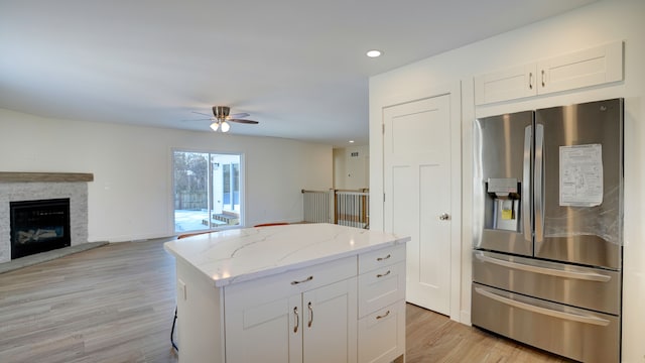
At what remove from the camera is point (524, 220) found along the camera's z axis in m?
2.32

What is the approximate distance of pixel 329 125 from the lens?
652cm

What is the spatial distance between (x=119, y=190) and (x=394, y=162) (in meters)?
5.74

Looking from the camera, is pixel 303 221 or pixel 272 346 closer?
pixel 272 346

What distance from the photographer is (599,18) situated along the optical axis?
208 centimetres

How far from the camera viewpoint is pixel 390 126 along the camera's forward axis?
10.9 ft

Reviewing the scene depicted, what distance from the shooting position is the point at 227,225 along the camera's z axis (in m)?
7.88

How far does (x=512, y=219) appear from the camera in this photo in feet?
7.83

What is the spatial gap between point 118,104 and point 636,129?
5688 millimetres

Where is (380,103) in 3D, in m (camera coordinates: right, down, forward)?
(0.63, -0.86, 3.40)

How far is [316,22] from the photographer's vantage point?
90.5 inches

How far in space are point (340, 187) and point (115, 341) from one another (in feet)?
30.8

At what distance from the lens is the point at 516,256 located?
7.80 feet

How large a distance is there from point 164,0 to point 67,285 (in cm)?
367

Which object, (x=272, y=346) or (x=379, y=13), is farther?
(x=379, y=13)

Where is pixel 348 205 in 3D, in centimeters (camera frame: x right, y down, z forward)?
(63, 58, 757)

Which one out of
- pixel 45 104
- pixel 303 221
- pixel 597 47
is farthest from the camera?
pixel 303 221

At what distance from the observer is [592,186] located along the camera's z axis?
2.02 m

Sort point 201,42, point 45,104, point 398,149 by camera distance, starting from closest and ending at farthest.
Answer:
point 201,42 < point 398,149 < point 45,104

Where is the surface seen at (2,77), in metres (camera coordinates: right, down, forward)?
(-3.46, -1.13, 3.36)

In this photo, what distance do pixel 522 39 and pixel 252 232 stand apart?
258 cm

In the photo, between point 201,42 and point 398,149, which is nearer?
point 201,42

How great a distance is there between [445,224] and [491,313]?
0.79 m
